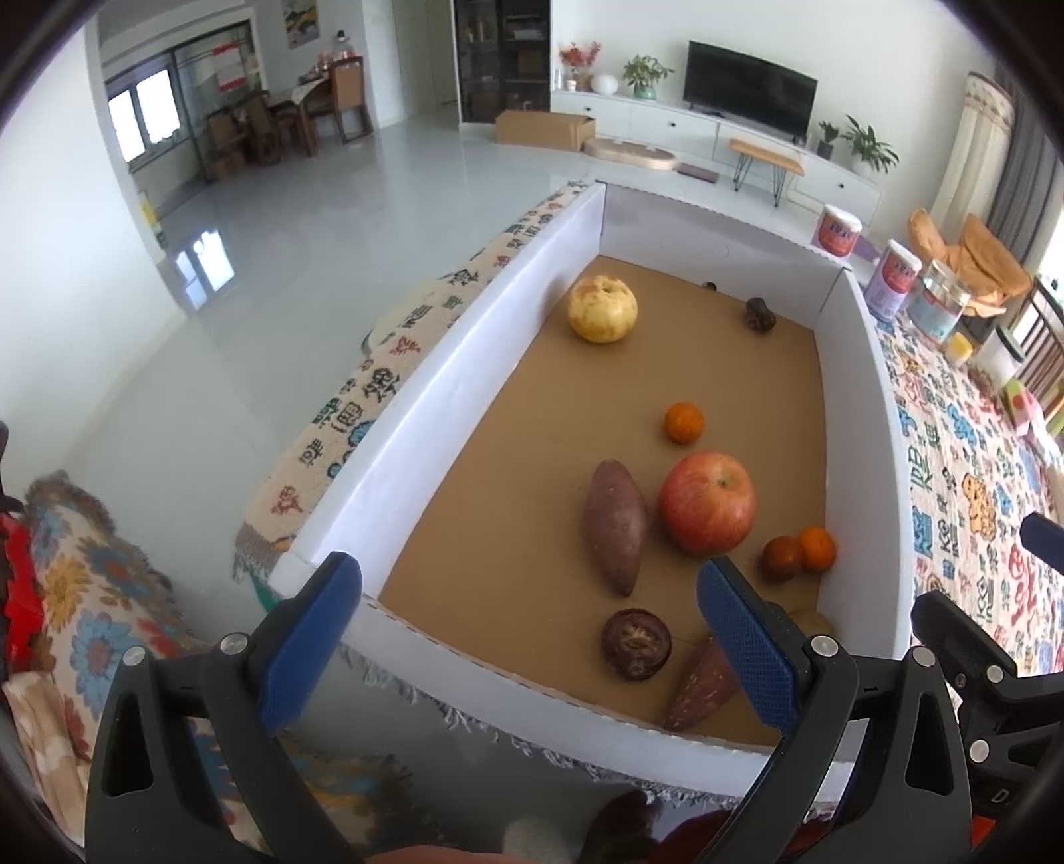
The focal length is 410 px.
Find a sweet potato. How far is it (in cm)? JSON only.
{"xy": [615, 526], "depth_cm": 23.5}
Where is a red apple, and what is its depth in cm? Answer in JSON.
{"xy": [707, 502], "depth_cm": 22.1}
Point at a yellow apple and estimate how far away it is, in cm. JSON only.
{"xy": [604, 310], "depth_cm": 33.2}
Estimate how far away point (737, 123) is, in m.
1.793
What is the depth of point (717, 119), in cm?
177.9
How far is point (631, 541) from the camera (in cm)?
23.2
